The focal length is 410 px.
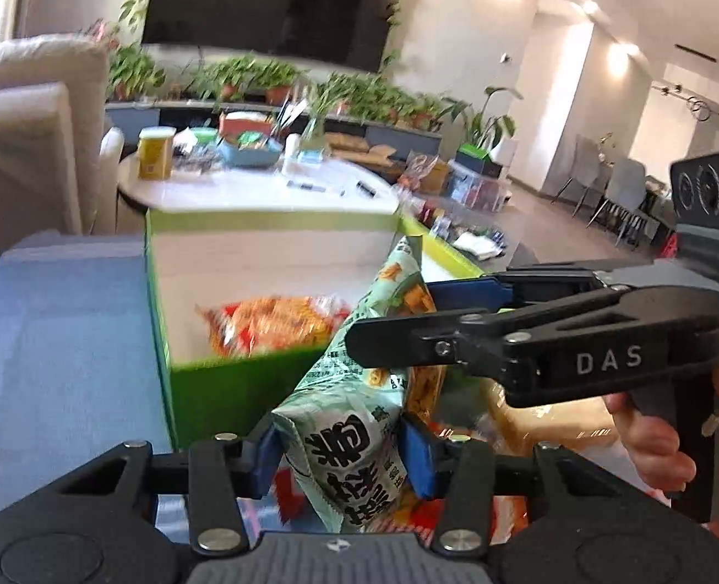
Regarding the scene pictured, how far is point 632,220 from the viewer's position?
3.938 metres

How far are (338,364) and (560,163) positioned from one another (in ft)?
15.553

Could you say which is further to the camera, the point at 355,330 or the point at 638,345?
the point at 355,330

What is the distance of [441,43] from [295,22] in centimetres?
116.6

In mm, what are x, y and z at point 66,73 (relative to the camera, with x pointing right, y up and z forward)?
(-378, 301, 385)

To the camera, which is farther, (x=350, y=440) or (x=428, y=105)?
(x=428, y=105)

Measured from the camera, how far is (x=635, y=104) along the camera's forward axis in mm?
4076

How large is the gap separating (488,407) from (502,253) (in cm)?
99.6

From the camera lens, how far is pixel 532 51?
3.337m

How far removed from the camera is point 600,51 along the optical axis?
3389 mm

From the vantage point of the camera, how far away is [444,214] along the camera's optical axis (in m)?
1.263

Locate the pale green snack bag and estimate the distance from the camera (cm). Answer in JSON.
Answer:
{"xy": [355, 424], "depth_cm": 13.0}

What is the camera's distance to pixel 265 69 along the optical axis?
2.186 meters

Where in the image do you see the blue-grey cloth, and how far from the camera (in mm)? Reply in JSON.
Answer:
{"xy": [64, 352], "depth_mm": 246}

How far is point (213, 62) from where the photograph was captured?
6.955ft

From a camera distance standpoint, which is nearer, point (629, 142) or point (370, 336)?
point (370, 336)

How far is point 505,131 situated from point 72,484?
3663 millimetres

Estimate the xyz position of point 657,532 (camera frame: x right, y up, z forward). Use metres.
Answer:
(0.053, -0.040, 0.048)

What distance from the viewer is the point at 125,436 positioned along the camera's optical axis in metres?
0.209
